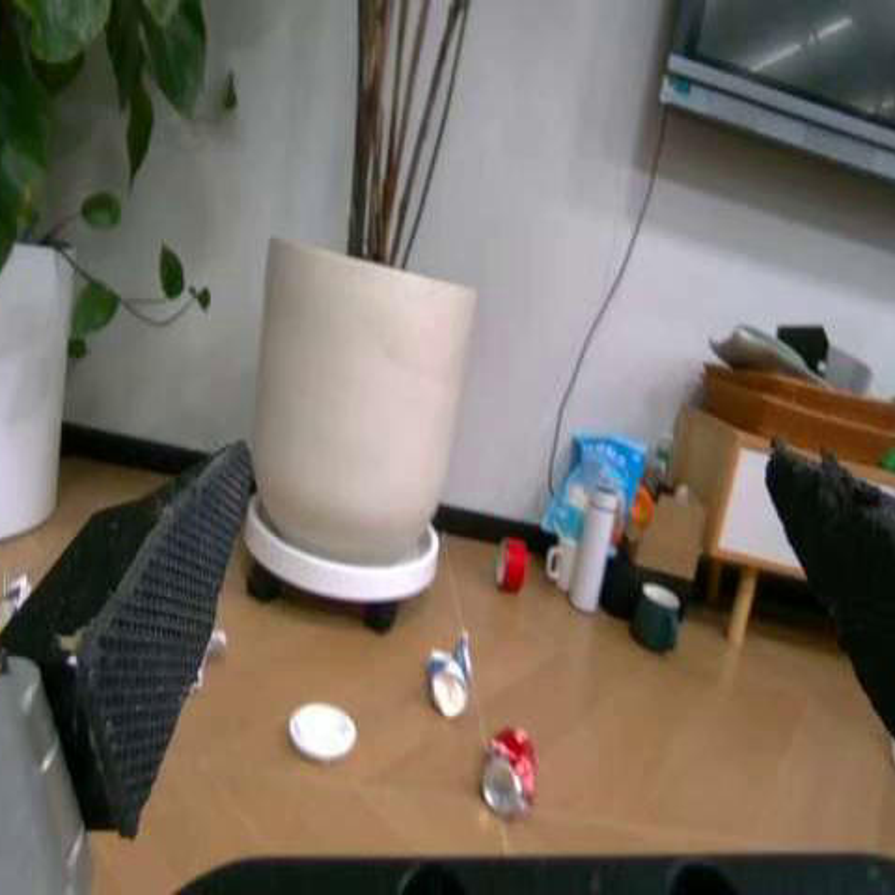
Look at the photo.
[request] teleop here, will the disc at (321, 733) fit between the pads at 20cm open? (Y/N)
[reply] Y
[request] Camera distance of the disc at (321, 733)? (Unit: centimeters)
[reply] About 84.3cm
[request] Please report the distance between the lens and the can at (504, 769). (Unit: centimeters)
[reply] About 81.5cm
